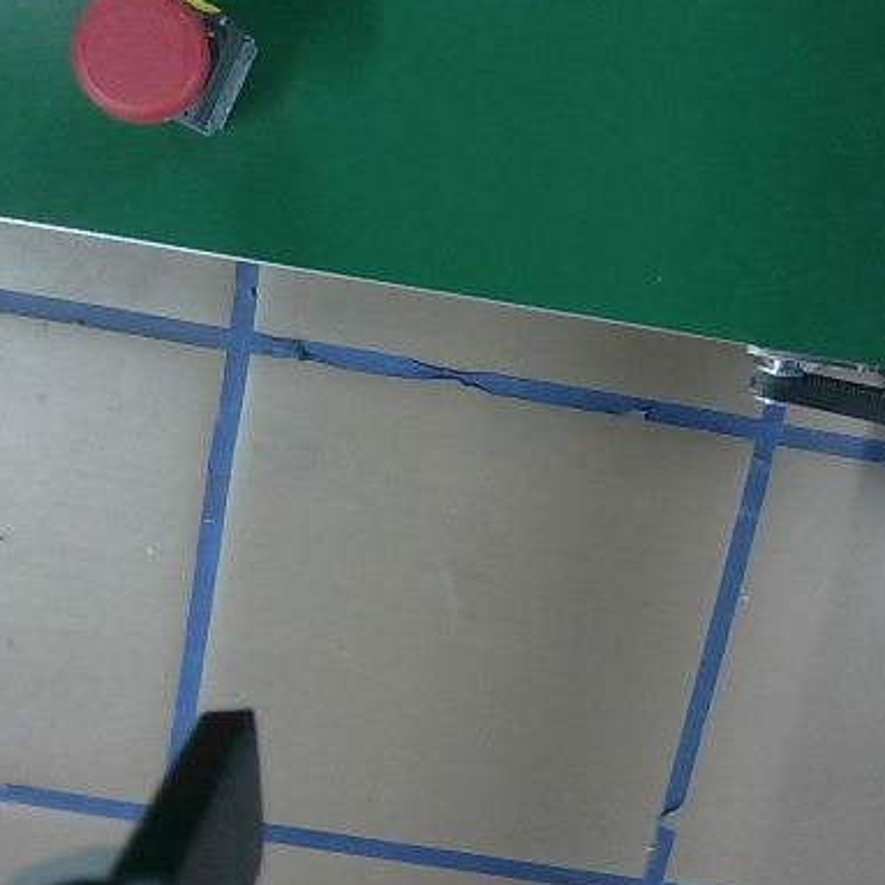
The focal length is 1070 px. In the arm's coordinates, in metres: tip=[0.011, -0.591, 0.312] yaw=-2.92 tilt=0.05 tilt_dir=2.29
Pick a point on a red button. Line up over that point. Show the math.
Red button: at (142, 61)
Where the gripper would land: (512, 364)
Gap right in the picture ≈ -0.115 m
Gap up in the picture ≈ 0.118 m
Picture right, in the arm's axes = (cos(yaw), sin(yaw)) = (cos(-2.92), sin(-2.92)) = (-0.976, -0.220)
Picture up, in the arm's axes = (-sin(yaw), cos(yaw)) = (0.220, -0.976)
Move = gap right × picture right + gap up × picture up = -0.115 × (-0.976, -0.220) + 0.118 × (0.220, -0.976) = (0.138, -0.090) m
Goal = tip + move = (0.011, -0.591) + (0.138, -0.090) = (0.149, -0.681) m
Distance to move = √(0.138² + (-0.090)²) = 0.165 m
Lined up to begin with (within 0.02 m)? 0.165 ≥ 0.02, so no
